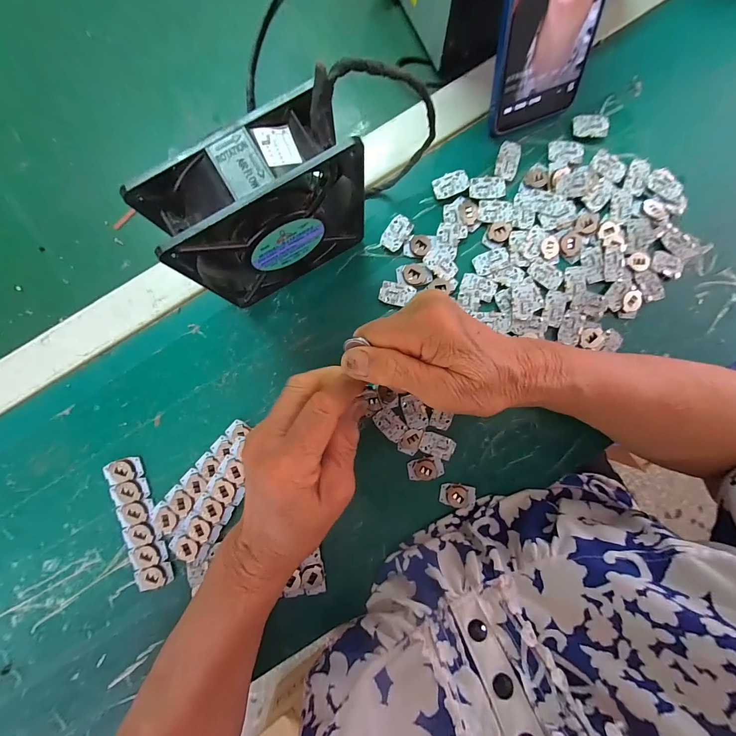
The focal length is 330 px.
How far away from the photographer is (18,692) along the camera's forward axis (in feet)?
0.879

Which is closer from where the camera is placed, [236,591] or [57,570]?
[236,591]

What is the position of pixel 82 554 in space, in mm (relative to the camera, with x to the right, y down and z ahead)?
(-237, 155, 270)

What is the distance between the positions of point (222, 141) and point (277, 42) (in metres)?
0.227

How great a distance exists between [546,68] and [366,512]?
378 millimetres

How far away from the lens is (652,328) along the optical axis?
285 mm

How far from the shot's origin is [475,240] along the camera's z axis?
27.9 centimetres

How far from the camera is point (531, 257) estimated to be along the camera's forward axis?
10.91 inches

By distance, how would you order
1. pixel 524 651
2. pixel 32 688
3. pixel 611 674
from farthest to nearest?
1. pixel 32 688
2. pixel 524 651
3. pixel 611 674

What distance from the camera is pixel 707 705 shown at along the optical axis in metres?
0.141

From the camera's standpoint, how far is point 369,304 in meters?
0.278

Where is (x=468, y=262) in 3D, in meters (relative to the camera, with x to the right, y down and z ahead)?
(0.086, -0.090, 0.278)

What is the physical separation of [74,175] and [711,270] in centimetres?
56.1

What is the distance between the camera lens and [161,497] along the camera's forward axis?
27.1 centimetres

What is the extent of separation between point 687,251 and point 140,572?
535mm

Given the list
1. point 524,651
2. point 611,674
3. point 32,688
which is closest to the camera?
point 611,674

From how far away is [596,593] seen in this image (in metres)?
0.190

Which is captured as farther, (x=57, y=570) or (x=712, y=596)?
(x=57, y=570)

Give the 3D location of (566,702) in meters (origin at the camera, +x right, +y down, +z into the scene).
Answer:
(0.100, 0.169, 0.164)

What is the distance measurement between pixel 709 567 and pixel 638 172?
298mm

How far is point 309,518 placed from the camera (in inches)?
7.60

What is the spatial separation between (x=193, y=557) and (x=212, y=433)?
0.099m

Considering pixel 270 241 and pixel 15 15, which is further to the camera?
pixel 15 15
